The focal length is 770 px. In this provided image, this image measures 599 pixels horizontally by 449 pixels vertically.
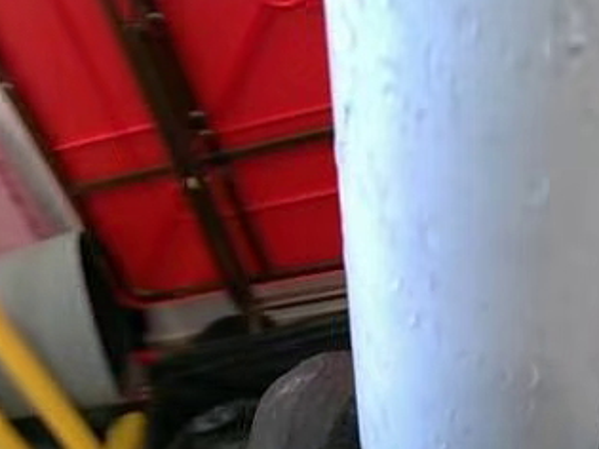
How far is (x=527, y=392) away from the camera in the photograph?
5.7 cm

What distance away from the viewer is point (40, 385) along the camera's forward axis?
1.08m

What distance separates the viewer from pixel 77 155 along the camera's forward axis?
1.16m

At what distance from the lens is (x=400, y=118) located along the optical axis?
0.199 feet

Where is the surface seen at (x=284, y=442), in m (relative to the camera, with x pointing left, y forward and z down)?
(0.001, 0.070, 0.020)

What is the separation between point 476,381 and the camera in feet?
0.18

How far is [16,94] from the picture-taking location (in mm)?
1118

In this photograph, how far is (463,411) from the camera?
0.06 metres

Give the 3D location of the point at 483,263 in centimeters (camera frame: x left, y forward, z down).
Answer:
(-1.4, 5.6, 0.3)

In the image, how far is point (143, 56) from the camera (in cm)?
100.4

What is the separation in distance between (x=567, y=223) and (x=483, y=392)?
1.5 centimetres

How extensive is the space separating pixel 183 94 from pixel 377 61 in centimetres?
102.1

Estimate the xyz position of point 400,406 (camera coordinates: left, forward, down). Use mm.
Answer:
(-8, 60, 15)

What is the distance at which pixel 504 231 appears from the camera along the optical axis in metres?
0.06
